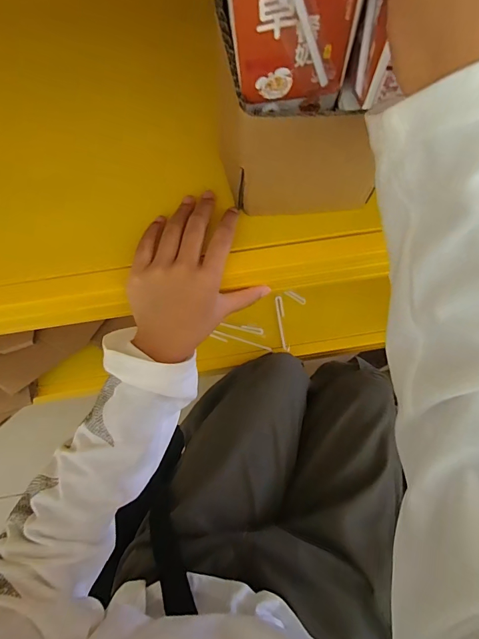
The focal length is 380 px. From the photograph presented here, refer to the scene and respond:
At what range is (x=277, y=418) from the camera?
1.796 feet

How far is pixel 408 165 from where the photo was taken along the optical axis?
0.18m

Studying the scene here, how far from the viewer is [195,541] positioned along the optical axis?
1.495 feet

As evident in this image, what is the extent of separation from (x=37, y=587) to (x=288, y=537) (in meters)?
0.28

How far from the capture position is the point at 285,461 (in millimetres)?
543

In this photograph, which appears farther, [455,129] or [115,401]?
[115,401]

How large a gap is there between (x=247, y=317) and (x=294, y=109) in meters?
0.45

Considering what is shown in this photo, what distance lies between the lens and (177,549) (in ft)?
1.48

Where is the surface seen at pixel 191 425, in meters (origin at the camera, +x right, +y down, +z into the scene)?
(-0.079, 0.173, 0.621)

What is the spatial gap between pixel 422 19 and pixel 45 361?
662 millimetres

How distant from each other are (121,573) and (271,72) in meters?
0.56

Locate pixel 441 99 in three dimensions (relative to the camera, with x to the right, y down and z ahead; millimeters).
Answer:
(85, -93, 160)

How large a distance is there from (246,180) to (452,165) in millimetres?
161

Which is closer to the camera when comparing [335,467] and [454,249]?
[454,249]

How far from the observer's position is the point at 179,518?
0.48m

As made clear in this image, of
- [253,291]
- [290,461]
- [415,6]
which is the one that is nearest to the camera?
[415,6]

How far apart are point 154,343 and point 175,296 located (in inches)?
1.73

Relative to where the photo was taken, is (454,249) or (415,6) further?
(454,249)

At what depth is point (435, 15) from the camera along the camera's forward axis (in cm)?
14.7

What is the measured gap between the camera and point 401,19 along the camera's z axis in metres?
0.16

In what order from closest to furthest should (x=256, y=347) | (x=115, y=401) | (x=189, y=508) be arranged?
(x=115, y=401)
(x=189, y=508)
(x=256, y=347)

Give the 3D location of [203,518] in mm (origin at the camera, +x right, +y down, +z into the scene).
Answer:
(-45, 248, 473)

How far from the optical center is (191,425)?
2.033 feet
